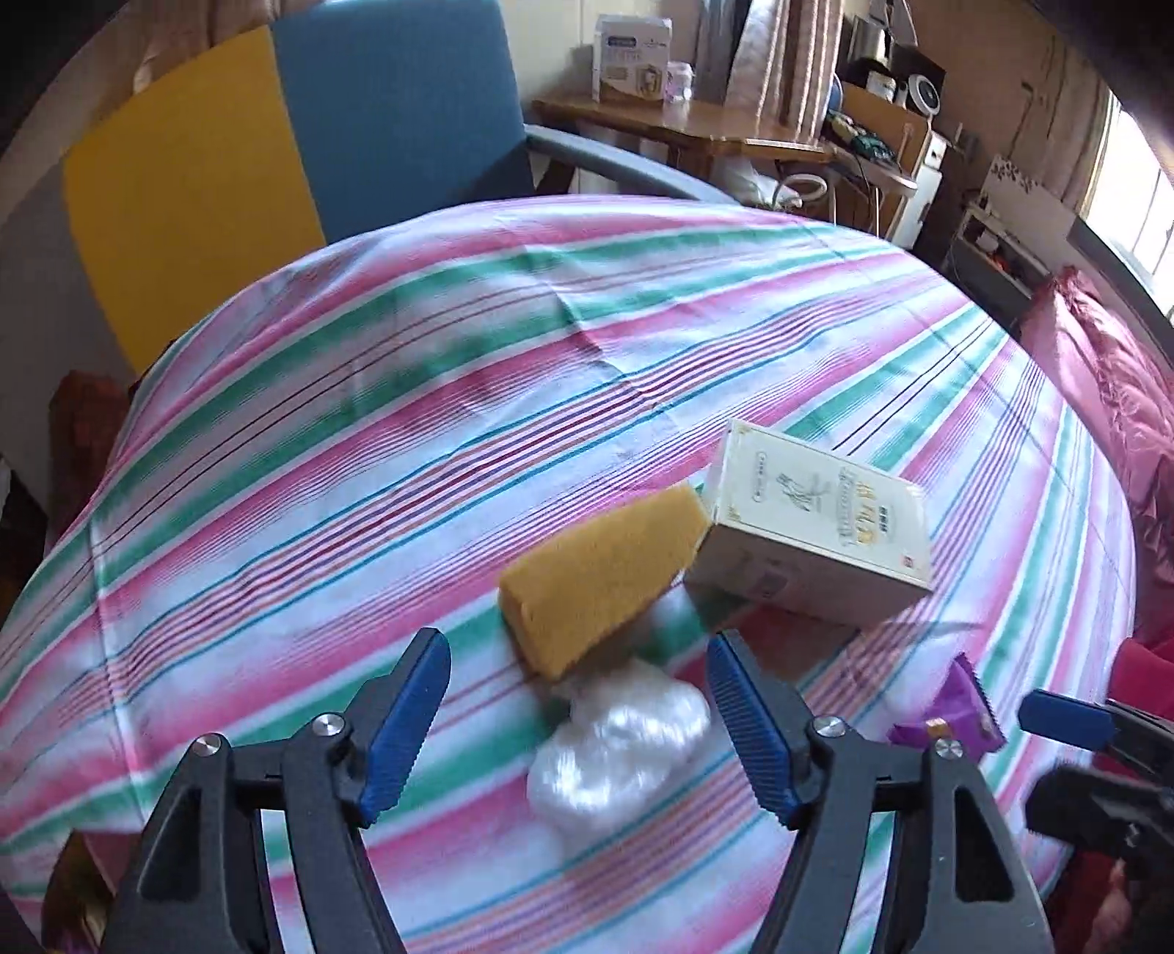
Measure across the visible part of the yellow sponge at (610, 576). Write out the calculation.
True size ~ 3.2 cm
Edge pixels: (570, 527), (640, 612)
Apparent size = sqrt((640 - 570)**2 + (612 - 527)**2) = 110 px
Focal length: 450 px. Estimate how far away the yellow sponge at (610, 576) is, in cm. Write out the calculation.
Depth = focal length * true size / apparent size = 450 * 3.2 / 110 = 13.1 cm
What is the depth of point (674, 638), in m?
0.175
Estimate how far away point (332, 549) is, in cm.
18.7
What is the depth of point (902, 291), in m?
0.340
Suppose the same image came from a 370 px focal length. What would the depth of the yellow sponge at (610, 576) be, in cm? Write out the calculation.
Depth = focal length * true size / apparent size = 370 * 3.2 / 110 = 10.8 cm
